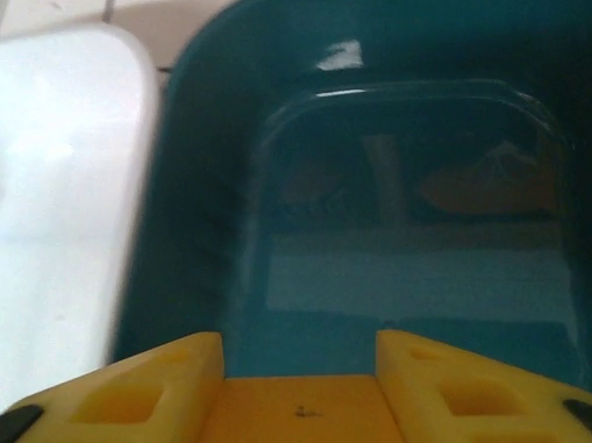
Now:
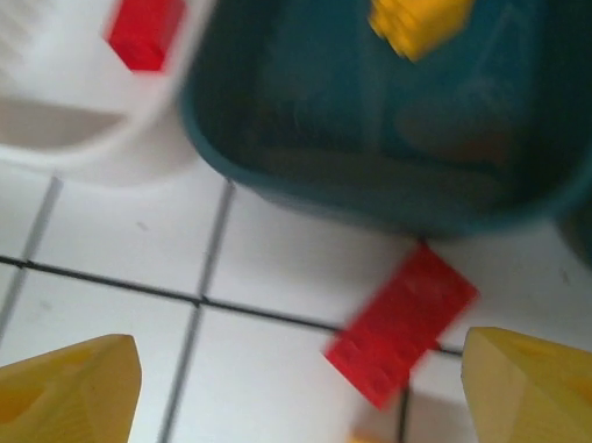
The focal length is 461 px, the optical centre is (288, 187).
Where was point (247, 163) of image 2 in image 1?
out of view
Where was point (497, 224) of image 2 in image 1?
out of view
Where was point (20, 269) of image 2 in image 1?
out of view
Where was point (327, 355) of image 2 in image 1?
out of view
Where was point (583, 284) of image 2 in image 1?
out of view
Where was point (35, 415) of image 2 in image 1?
on the gripper
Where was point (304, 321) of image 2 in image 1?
out of view
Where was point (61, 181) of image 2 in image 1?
out of view
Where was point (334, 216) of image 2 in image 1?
out of view
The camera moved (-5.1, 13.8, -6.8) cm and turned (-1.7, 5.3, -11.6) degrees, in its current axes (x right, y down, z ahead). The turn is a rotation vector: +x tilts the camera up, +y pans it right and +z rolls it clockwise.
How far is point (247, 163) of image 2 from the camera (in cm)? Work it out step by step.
Match in image 1: out of view, so can't triangulate
Depth ≈ 23.7 cm
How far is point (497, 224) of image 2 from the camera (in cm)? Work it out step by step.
Match in image 1: out of view, so can't triangulate
Depth ≈ 15.0 cm
